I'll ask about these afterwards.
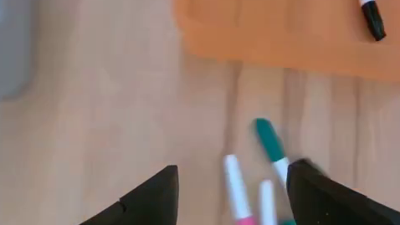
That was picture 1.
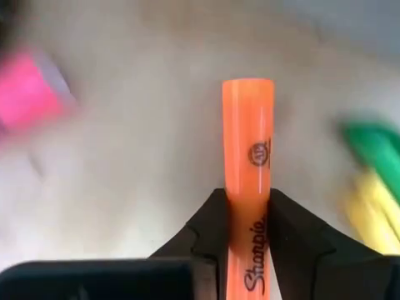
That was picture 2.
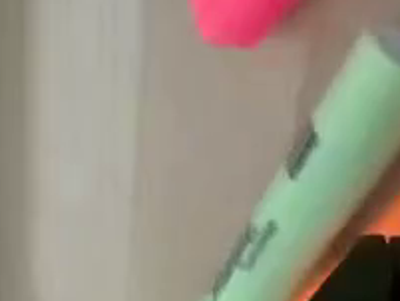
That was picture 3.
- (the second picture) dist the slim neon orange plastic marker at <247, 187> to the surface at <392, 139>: 62 millimetres
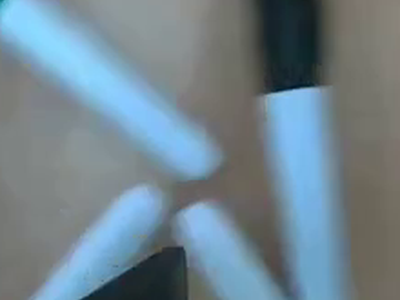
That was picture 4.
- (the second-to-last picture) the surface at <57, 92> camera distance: 186 millimetres
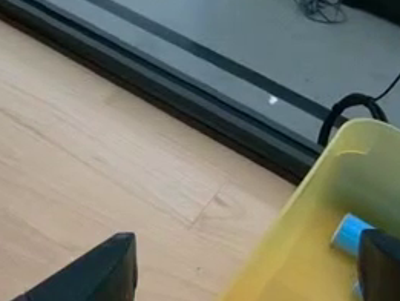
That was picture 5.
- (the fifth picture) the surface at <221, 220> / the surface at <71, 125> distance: 104 millimetres
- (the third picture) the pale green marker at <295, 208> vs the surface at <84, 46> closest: The pale green marker at <295, 208>
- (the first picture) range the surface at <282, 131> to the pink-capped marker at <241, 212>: 77 millimetres
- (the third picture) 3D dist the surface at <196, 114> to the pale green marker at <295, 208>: 40 millimetres
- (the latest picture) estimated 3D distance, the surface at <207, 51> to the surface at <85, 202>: 1593 millimetres
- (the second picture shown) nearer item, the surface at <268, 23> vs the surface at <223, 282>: The surface at <223, 282>
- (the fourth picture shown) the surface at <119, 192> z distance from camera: 126 millimetres
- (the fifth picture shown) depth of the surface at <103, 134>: 288 millimetres
